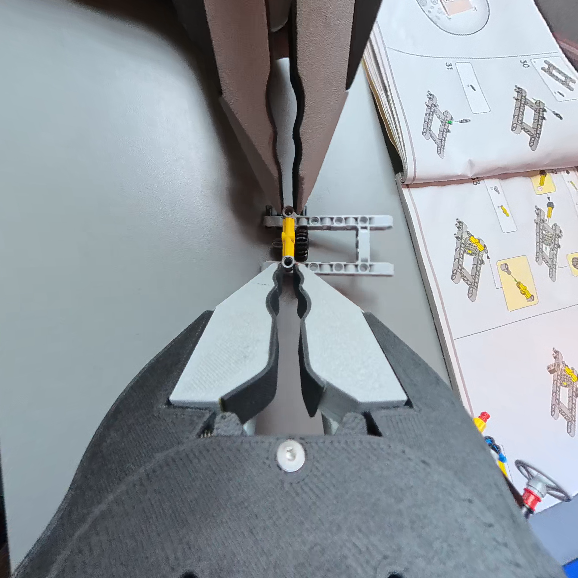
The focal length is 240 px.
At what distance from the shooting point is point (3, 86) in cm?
15.4

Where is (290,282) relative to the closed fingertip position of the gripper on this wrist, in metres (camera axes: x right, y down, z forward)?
(0.001, 0.010, 0.018)

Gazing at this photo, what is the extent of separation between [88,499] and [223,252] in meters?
0.136

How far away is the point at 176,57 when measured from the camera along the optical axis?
0.178 meters

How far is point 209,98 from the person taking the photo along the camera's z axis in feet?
0.586

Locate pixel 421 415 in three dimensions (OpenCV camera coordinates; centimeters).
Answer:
(3.3, 3.2, 6.1)

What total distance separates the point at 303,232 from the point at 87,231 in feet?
0.448

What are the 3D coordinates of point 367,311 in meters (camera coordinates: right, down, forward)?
(0.058, 0.017, 0.179)

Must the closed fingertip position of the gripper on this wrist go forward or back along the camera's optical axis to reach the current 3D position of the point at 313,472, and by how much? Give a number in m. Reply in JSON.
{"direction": "back", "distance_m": 0.105}

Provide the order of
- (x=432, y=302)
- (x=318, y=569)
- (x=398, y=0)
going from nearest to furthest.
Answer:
1. (x=318, y=569)
2. (x=432, y=302)
3. (x=398, y=0)

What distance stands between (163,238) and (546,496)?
0.333m

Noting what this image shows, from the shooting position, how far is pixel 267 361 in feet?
0.245

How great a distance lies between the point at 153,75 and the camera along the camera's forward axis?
17.3 cm

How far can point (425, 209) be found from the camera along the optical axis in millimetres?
195

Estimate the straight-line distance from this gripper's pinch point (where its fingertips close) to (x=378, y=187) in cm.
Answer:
10.8

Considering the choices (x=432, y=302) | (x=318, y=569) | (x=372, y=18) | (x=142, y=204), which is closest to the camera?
(x=318, y=569)

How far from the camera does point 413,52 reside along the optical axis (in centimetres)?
21.2

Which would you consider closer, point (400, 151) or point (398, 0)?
point (400, 151)

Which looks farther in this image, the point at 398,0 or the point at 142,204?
the point at 398,0

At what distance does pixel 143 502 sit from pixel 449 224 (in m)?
0.238

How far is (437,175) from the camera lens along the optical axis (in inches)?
7.58

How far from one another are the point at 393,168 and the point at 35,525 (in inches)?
12.71

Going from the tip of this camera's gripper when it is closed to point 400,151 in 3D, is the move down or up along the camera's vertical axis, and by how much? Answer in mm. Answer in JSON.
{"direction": "up", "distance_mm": 94}

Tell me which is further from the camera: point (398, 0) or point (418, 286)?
point (398, 0)

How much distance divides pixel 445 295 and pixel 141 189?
0.763ft

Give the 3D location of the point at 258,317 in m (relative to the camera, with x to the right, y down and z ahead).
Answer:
(-0.012, 0.011, 0.093)

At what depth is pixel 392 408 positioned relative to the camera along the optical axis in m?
0.063
